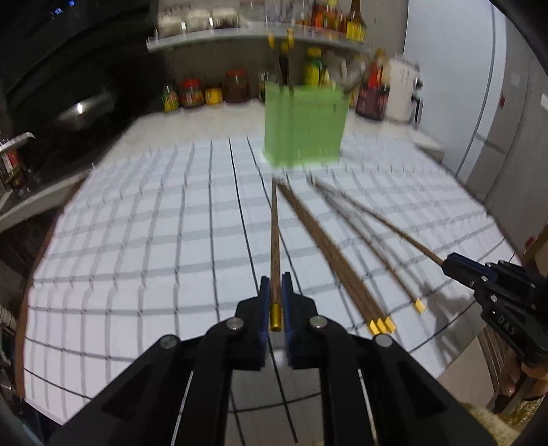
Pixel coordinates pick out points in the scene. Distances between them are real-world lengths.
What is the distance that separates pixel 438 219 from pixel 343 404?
1.189ft

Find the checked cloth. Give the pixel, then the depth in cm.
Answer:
(154,240), 22.6 cm

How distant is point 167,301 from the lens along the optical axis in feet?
0.58

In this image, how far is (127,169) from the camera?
0.34 m

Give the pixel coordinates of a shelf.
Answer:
(247,34)

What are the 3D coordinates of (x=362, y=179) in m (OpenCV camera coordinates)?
(0.156, -0.091, 0.338)

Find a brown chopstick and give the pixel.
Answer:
(274, 233)

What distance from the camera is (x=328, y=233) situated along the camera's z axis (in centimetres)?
24.6

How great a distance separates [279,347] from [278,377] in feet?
0.09

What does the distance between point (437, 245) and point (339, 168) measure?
0.21 metres

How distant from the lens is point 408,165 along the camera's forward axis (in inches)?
15.95

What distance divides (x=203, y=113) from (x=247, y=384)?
72.6 centimetres

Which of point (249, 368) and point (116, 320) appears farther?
point (116, 320)

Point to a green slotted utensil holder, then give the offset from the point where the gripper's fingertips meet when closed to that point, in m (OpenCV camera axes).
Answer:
(304,126), offset (0.050, -0.202, 0.175)

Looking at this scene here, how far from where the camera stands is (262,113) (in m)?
0.59

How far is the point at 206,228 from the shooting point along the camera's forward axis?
24.4 cm

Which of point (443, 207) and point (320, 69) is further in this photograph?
point (320, 69)

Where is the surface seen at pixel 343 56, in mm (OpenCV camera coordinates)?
(280, -701, 592)

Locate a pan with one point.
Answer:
(82, 109)

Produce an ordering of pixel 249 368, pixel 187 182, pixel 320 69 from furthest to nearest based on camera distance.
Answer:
pixel 320 69 > pixel 187 182 > pixel 249 368

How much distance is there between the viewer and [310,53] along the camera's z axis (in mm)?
567

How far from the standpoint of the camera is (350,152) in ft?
1.37
